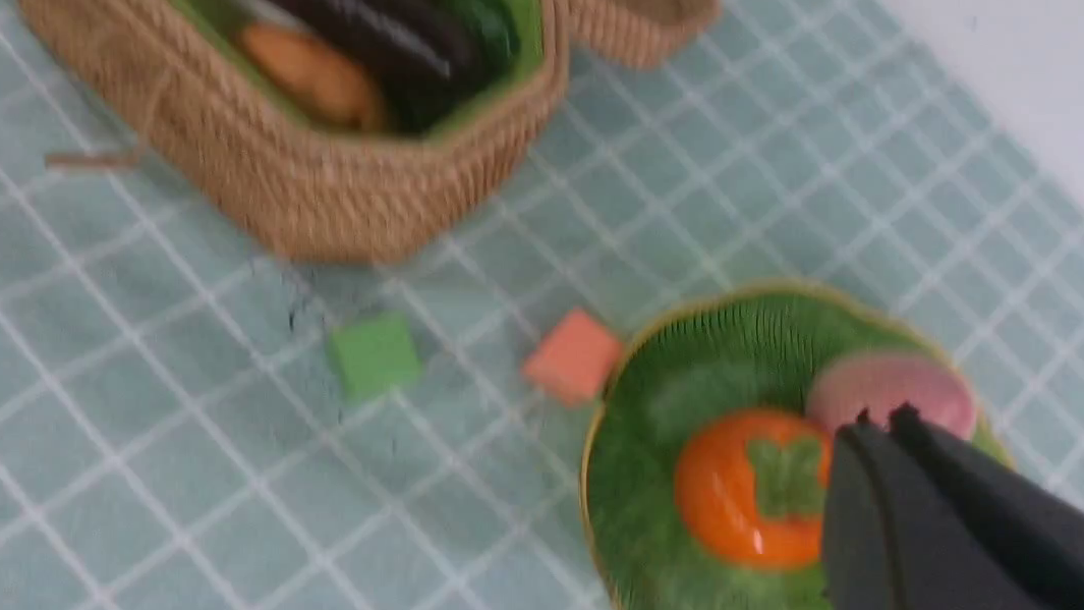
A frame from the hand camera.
| distance the eggplant at [383, 24] to the small orange cube at [569, 366] (cm) | 18.4 |
| the small orange cube at [569, 366] - width (cm) | 3.7 |
| the small orange cube at [569, 366] distance from viewpoint (cm) | 45.6 |
